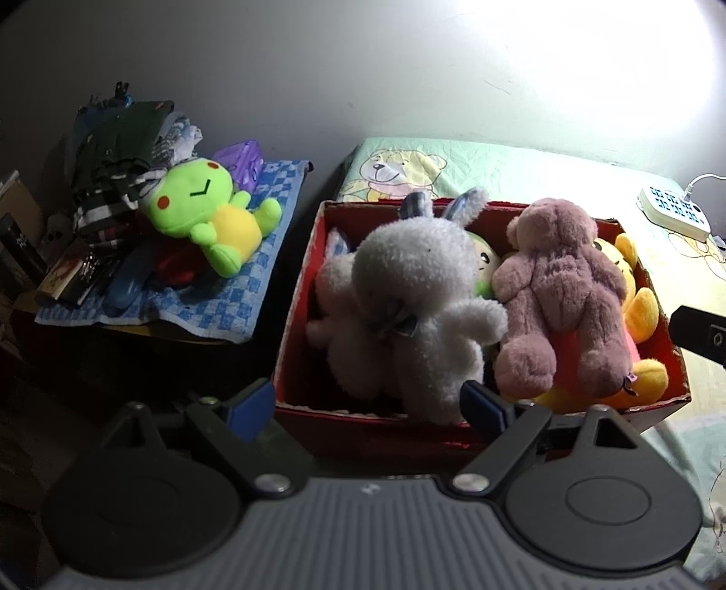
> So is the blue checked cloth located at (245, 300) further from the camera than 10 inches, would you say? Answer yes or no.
yes
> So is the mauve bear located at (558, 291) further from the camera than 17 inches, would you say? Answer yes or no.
no
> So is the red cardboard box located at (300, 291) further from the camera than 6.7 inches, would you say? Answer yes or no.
yes
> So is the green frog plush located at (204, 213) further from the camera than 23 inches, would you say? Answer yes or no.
no
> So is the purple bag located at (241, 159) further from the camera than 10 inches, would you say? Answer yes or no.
yes
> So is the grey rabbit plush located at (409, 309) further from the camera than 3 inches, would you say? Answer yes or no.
yes
